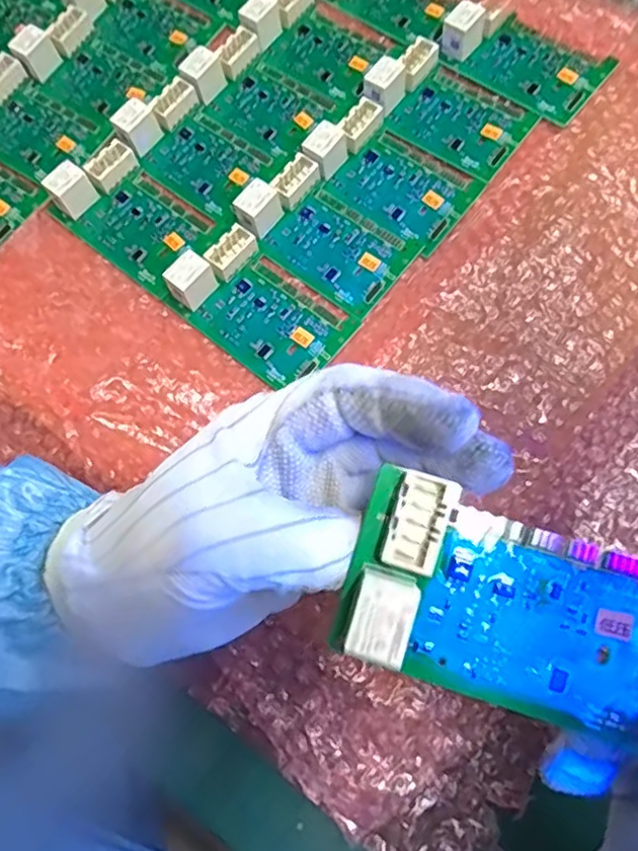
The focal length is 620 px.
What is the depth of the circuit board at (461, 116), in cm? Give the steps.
Edge pixels: (407, 94), (513, 151)
Actual size ≈ 7.4 cm
Apparent size = √((513 - 407)² + (151 - 94)²) = 120 px
Depth = focal length × actual size / apparent size = 620 × 7.4 / 120 = 38.2 cm
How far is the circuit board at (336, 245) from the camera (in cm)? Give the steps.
Edge pixels: (285, 214), (385, 292)
Actual size ≈ 7.2 cm
Apparent size = √((385 - 285)² + (292 - 214)²) = 127 px
Depth = focal length × actual size / apparent size = 620 × 7.2 / 127 = 35.1 cm
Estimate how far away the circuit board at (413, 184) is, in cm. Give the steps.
Edge pixels: (349, 157), (452, 228)
Actual size ≈ 7.3 cm
Apparent size = √((452 - 349)² + (228 - 157)²) = 125 px
Depth = focal length × actual size / apparent size = 620 × 7.3 / 125 = 36.2 cm
